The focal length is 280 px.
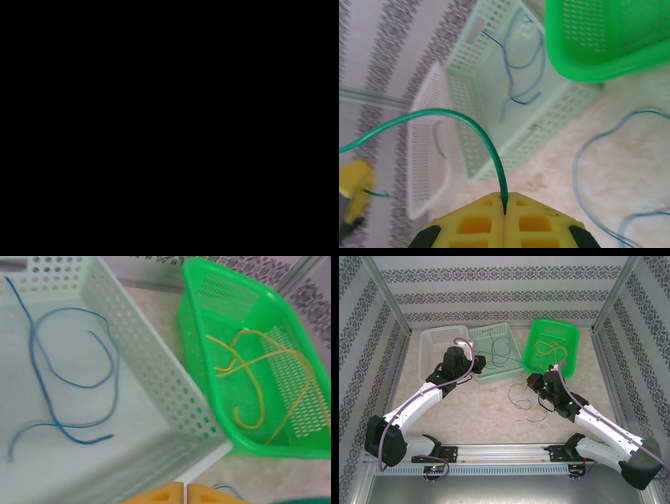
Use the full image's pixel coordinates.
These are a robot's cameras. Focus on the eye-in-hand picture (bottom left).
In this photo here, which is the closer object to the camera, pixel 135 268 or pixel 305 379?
pixel 305 379

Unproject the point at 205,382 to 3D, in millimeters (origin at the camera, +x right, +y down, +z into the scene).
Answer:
(50, 3, 354)

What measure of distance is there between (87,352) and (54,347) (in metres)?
0.044

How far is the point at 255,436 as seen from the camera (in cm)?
45.3

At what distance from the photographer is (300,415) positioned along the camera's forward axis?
0.488 meters

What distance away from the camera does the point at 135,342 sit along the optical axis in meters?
0.394

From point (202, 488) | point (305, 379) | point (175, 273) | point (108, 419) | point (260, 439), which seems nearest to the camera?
point (202, 488)

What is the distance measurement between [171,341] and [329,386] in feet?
0.929

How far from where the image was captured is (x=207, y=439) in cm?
34.3

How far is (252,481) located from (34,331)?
0.371m

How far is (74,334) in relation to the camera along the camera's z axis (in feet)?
1.357

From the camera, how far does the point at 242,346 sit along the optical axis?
0.585m

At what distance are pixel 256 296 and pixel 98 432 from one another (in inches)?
16.94

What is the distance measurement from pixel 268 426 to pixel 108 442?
0.936ft

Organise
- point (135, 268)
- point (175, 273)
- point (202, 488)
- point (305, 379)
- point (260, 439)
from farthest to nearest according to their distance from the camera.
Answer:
point (175, 273)
point (135, 268)
point (305, 379)
point (260, 439)
point (202, 488)

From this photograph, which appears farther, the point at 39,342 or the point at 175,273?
the point at 175,273

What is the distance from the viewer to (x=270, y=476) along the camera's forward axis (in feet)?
1.395

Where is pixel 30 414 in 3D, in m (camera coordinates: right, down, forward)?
(-0.150, 0.039, 0.323)

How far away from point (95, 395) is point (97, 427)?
46 millimetres

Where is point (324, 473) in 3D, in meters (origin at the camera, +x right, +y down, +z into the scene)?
(0.288, 0.168, 0.485)

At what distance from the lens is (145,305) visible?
0.531m

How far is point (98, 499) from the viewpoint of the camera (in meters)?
0.300
